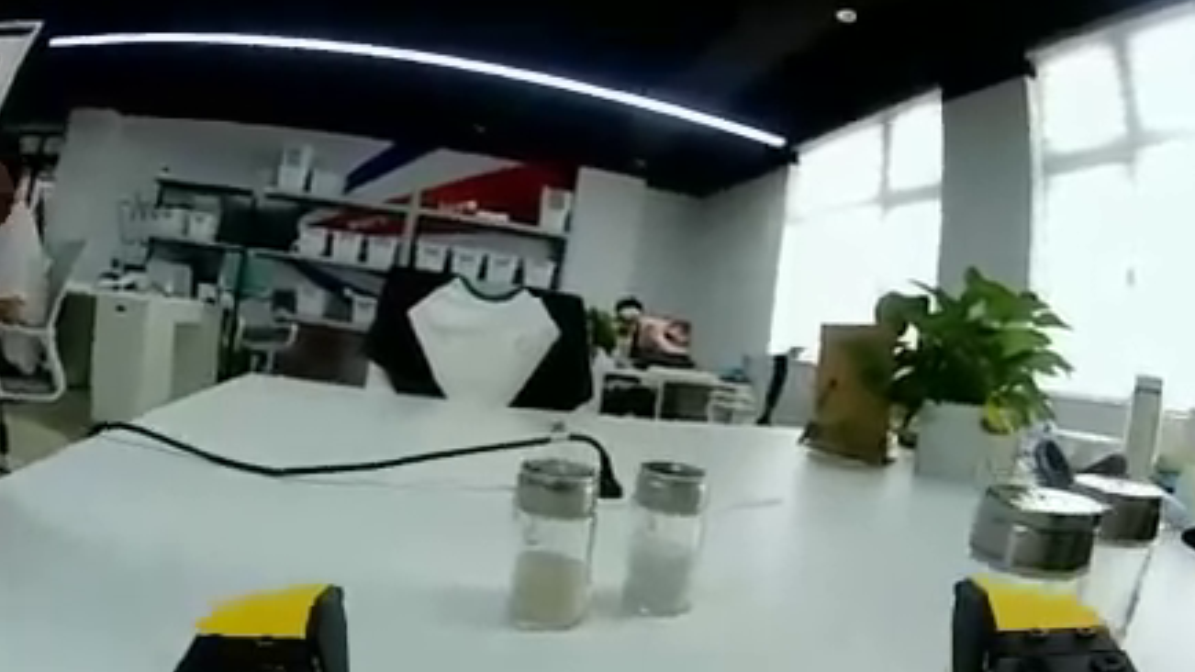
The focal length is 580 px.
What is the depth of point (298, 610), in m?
0.09
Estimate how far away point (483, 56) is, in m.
3.66
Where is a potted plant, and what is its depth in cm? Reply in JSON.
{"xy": [976, 353], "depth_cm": 84.5}
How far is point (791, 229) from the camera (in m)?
4.43
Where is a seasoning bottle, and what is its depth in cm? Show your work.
Position in the image: (554, 491)
Edges: (518, 542), (590, 546)
Size in pixels = sqrt((590 - 518)**2 + (546 - 542)**2) = 72 px
Real size ~ 3.8 cm
Depth = focal length * real size / size in pixels = 580 * 3.8 / 72 = 30.6 cm
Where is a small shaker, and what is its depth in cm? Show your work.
Position in the image: (670, 491)
Edges: (632, 535), (700, 543)
Size in pixels = sqrt((700 - 632)**2 + (543 - 535)**2) = 68 px
Real size ~ 4.1 cm
Depth = focal length * real size / size in pixels = 580 * 4.1 / 68 = 35.0 cm
